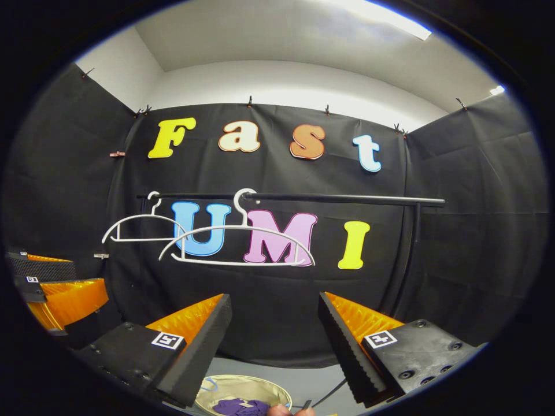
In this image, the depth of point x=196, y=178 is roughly 0.87 m.
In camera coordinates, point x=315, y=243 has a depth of 0.91 m.
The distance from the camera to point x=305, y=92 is 1.28 m.
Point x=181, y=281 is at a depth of 0.83 m.
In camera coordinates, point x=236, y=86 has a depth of 1.21 m.
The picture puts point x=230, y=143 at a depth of 0.92 m.
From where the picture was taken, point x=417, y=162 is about 0.96 m away.
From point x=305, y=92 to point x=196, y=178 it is 1.23 m.
